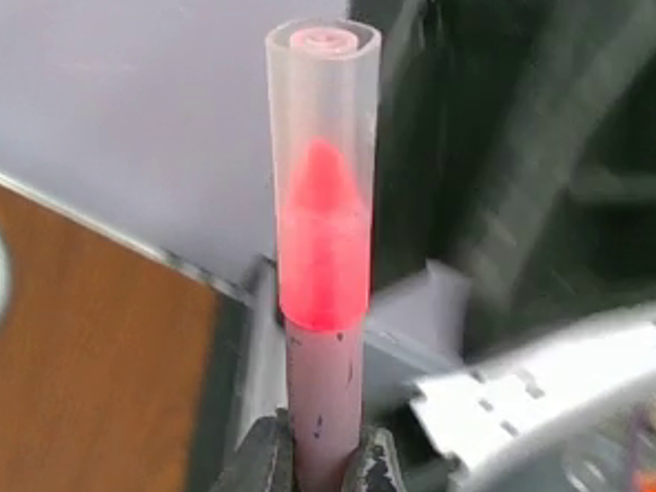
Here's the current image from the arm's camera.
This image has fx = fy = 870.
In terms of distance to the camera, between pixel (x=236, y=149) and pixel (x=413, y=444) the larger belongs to pixel (x=236, y=149).
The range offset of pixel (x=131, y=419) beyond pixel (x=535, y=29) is 38.1cm.
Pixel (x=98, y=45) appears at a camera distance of 66.3cm.
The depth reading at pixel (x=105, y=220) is 75.2cm.
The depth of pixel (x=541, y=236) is 13.9cm.
